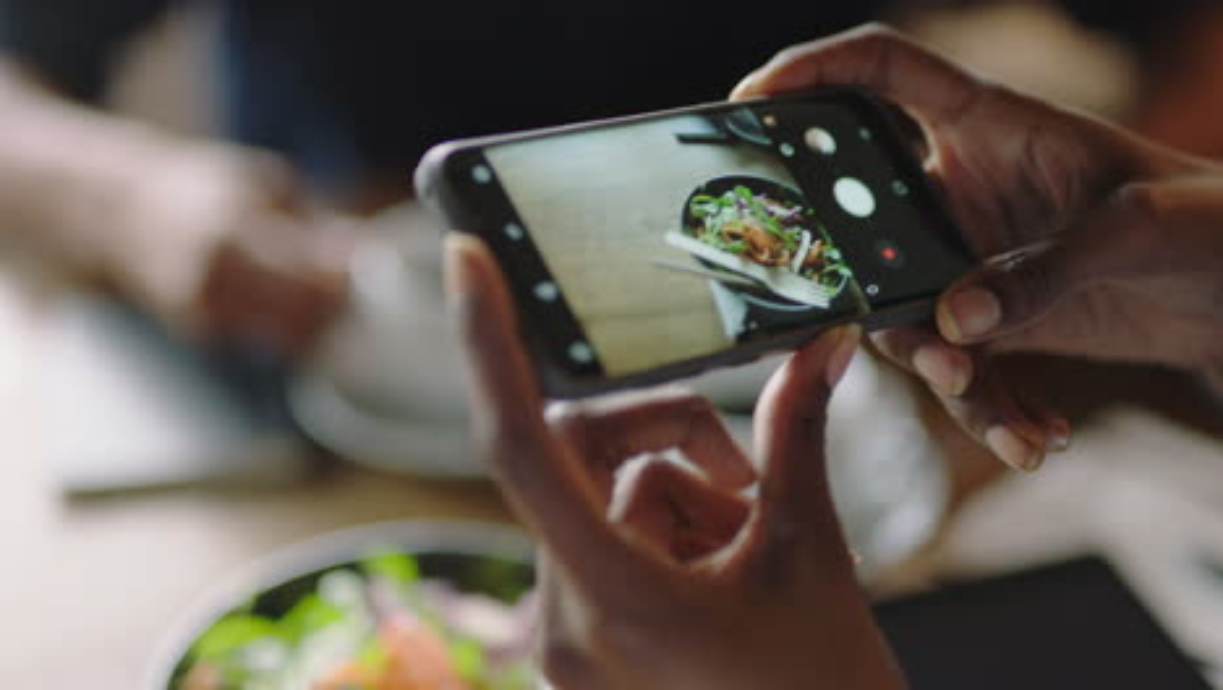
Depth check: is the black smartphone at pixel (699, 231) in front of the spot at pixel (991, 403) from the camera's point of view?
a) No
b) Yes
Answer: b
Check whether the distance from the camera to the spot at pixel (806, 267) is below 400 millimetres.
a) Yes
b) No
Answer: b
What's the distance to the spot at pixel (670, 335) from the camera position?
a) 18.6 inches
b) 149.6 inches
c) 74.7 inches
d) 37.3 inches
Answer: a
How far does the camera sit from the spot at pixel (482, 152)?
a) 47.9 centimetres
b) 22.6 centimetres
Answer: a
